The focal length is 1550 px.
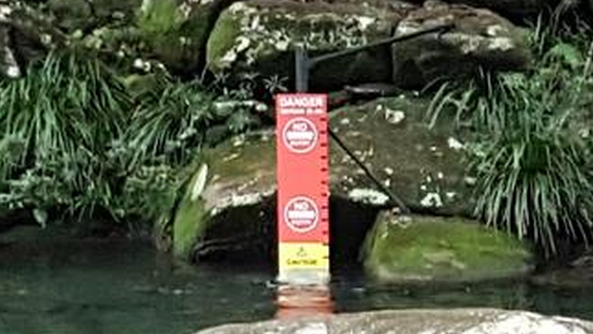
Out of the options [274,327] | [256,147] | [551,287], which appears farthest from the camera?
[256,147]

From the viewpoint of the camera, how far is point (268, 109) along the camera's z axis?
10379mm

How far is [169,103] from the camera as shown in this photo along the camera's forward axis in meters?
10.6

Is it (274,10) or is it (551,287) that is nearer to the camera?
(551,287)

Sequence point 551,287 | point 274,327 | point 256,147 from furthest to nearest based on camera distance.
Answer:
1. point 256,147
2. point 551,287
3. point 274,327

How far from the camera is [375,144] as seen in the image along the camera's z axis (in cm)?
946

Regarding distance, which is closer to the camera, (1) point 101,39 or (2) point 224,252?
(2) point 224,252

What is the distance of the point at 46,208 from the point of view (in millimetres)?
10185

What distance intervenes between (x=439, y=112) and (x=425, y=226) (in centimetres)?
125

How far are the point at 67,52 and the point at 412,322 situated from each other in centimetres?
628

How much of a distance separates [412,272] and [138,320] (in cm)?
168

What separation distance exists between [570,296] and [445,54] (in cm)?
267

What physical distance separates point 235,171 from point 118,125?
5.29ft

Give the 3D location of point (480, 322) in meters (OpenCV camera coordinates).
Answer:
(0.60, 0.51, 5.06)

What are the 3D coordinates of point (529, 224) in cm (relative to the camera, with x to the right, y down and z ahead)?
(135, 33, 892)

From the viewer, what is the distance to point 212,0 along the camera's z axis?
1070 centimetres

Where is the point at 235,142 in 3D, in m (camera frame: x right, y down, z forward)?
(-0.39, -0.16, 9.89)

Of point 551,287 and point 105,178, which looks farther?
point 105,178

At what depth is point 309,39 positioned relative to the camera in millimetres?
10199

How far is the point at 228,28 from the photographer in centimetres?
1045

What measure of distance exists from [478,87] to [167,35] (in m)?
2.32

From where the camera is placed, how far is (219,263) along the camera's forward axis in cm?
899

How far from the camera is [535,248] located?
8.85 meters
